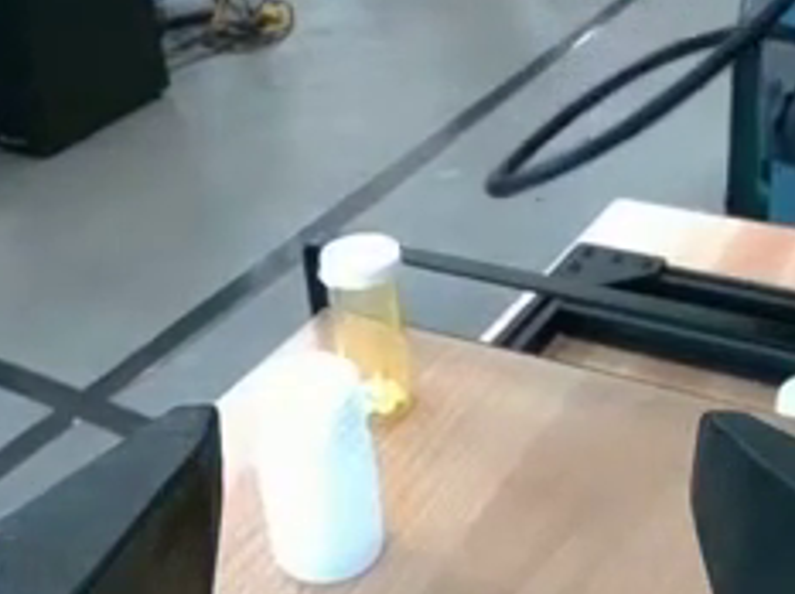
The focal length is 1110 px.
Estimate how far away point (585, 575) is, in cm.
30.8
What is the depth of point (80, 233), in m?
2.770
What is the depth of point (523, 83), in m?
3.322
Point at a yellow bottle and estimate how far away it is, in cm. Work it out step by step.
Pixel: (359, 261)
Endpoints: (359, 237), (374, 414)
Size in the image = sqrt((374 - 359)**2 + (414 - 237)**2) = 178 px
Actual size ~ 6.2 cm
Depth = focal length * actual size / size in the image = 1110 * 6.2 / 178 = 38.7 cm
